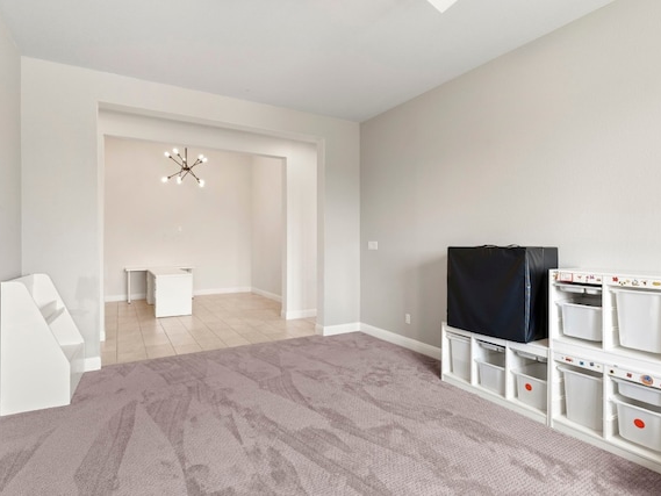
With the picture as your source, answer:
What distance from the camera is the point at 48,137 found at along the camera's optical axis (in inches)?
130

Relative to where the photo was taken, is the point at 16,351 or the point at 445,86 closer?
the point at 16,351

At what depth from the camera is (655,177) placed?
2.27 metres

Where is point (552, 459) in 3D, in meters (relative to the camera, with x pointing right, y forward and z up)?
(1.19, 2.05, -1.14)

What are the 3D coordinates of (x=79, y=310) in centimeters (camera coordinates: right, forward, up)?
(-226, 343, -57)

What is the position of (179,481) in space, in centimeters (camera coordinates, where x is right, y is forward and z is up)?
(-74, 186, -114)

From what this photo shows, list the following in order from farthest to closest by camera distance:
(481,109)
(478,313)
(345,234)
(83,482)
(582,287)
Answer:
(345,234)
(481,109)
(478,313)
(582,287)
(83,482)

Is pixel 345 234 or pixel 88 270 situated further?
pixel 345 234

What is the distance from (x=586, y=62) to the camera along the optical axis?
8.52 ft

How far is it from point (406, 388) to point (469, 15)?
9.07 ft

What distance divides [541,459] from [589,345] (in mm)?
730

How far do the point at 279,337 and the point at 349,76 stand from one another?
3063 millimetres

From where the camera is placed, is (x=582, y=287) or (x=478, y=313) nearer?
(x=582, y=287)

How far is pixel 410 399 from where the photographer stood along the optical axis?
2.83m

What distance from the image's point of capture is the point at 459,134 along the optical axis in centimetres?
355

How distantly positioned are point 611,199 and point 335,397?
233 centimetres

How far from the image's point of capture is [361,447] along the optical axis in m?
2.15

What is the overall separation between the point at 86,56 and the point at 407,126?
3066 millimetres

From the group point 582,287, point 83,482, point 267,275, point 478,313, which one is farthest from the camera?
point 267,275

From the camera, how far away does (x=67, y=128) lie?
3.37 metres

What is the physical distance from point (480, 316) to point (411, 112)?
2.38 m

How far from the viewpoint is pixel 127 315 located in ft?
20.1

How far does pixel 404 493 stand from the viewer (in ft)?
5.83
